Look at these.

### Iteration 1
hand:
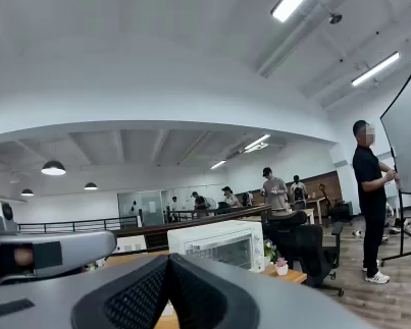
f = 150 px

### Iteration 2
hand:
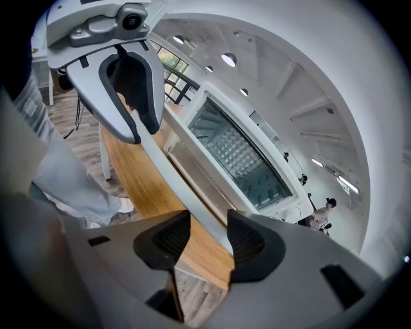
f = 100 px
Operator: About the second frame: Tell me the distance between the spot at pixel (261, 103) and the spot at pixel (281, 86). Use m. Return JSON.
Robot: {"value_m": 1.58}
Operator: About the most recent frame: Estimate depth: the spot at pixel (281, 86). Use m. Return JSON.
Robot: {"value_m": 2.76}
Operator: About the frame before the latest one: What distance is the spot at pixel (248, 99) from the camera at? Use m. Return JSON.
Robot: {"value_m": 2.48}
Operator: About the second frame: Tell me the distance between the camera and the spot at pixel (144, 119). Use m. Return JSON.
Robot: {"value_m": 0.09}
